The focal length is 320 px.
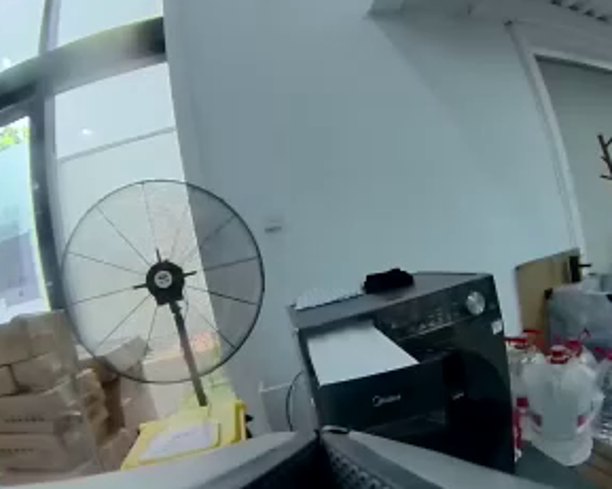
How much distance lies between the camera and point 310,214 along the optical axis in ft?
5.272

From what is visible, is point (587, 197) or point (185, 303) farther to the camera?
point (587, 197)

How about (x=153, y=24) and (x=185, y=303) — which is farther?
(x=153, y=24)

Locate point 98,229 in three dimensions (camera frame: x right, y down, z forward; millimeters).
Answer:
(-787, -64, 1112)

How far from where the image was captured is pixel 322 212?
161.5cm

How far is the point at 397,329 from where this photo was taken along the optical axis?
2.643ft

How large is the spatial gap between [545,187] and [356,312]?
6.179ft

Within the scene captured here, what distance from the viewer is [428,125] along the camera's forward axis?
69.10 inches

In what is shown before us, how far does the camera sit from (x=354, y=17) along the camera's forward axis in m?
1.777

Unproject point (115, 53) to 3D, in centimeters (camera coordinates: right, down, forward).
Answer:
(-135.3, -135.8, 194.0)

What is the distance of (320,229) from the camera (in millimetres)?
1605

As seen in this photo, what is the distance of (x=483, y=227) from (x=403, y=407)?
157.9 centimetres

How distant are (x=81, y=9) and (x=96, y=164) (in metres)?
1.324

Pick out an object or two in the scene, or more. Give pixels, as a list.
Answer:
- washing machine (407, 354)

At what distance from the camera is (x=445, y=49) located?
72.96 inches

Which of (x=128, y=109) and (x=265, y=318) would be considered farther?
(x=128, y=109)

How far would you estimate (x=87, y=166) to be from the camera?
188.6cm

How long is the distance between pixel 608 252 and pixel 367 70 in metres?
2.206
